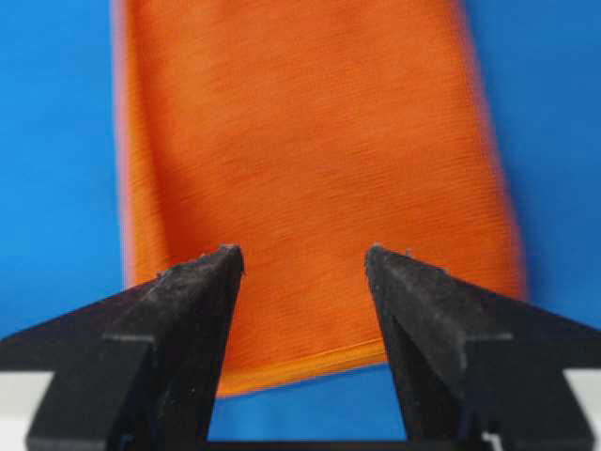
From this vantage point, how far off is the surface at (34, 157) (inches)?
10.3 in
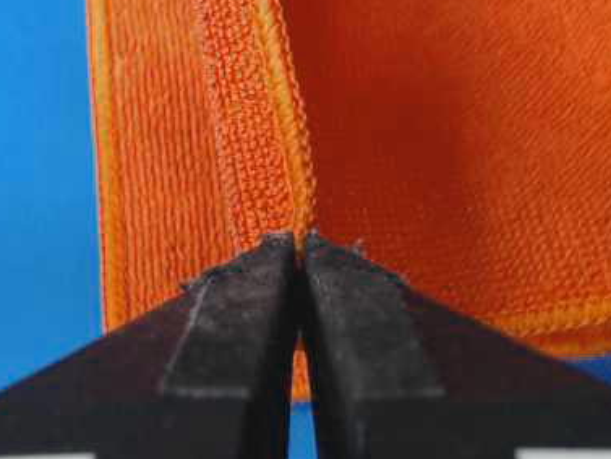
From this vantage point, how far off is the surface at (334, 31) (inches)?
8.7 in
